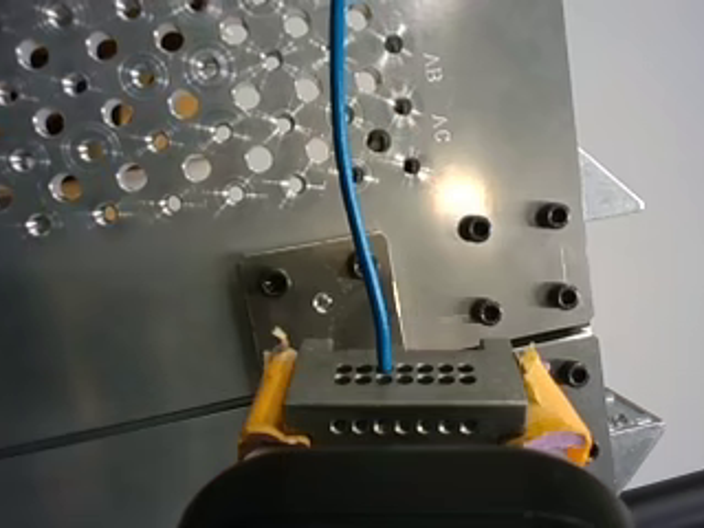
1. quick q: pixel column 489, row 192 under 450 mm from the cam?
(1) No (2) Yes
2
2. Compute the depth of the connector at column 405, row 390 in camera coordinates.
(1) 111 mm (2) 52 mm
1
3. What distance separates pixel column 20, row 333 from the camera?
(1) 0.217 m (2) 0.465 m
1
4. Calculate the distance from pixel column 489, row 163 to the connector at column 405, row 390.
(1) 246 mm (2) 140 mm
2
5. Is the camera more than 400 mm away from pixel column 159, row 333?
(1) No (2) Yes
1
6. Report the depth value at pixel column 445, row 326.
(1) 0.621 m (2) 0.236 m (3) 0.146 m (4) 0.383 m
2
